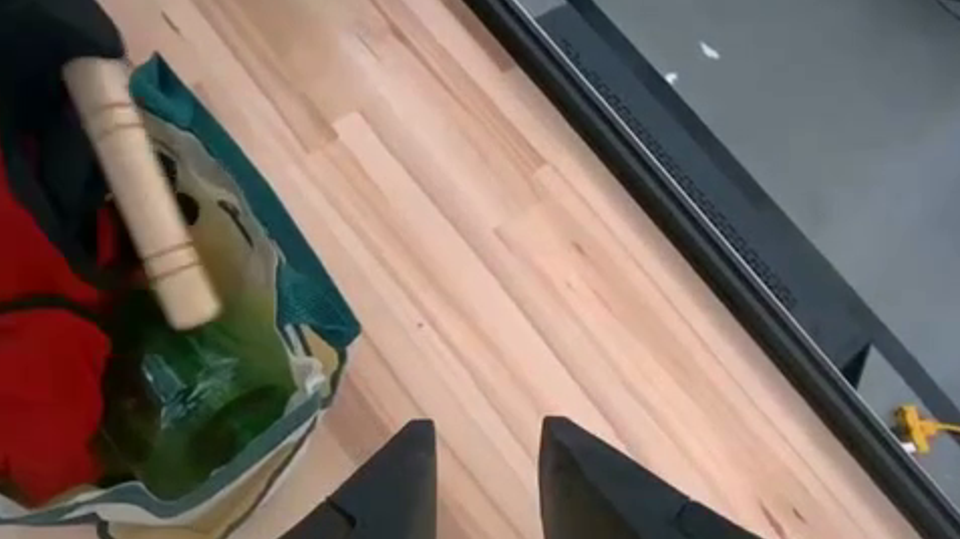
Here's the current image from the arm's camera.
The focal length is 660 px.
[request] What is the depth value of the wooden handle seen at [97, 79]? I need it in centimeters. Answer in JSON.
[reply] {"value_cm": 21.0}
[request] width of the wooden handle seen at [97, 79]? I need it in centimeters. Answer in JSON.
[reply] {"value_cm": 1.7}
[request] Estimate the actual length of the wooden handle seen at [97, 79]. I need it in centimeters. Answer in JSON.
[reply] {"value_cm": 9.2}
